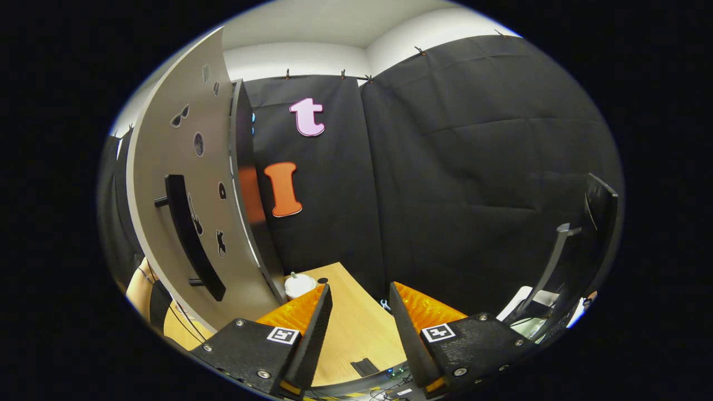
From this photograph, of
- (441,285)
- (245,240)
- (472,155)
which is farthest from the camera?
(441,285)

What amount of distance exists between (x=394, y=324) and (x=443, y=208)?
0.692 feet

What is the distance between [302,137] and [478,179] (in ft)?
1.06

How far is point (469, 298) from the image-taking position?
231 mm

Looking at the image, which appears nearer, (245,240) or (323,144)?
(245,240)

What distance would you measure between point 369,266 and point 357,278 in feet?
0.15

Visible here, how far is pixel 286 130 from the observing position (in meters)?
0.30

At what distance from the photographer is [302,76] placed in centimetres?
29.7

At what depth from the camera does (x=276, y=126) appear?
0.29 meters

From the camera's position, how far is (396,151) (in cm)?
33.5

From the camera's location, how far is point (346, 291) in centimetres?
24.7

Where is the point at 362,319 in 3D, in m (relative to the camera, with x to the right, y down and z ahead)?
(0.005, 0.162, 0.178)

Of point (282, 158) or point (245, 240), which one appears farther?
point (282, 158)

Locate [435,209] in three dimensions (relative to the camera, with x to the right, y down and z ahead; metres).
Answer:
(0.132, 0.010, 0.282)

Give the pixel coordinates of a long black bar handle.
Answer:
(189, 236)

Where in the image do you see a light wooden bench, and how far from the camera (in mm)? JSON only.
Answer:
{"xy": [356, 334], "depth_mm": 155}

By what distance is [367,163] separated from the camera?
1.263 feet

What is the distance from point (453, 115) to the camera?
0.21 m

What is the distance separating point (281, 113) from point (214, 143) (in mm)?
259
